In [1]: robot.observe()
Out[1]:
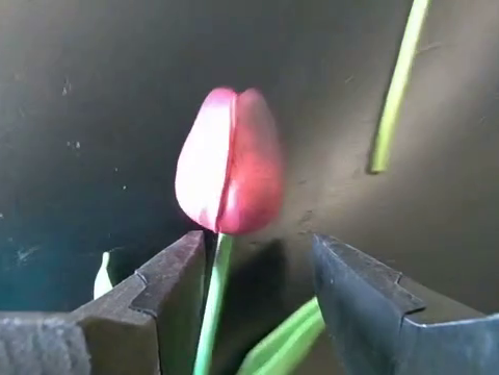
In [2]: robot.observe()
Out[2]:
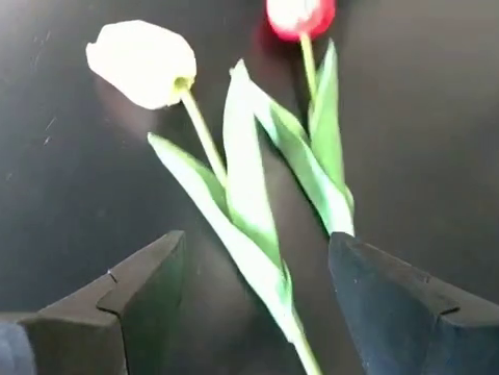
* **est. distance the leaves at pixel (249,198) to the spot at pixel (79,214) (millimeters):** 72
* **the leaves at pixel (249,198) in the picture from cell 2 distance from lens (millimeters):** 137
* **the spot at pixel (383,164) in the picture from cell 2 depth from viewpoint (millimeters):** 174
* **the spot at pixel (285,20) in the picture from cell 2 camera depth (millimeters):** 170
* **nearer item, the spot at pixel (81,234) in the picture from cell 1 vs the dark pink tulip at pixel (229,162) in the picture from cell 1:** dark pink tulip at pixel (229,162) in the picture from cell 1
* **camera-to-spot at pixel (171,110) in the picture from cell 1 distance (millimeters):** 123
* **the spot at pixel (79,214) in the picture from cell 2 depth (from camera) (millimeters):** 137
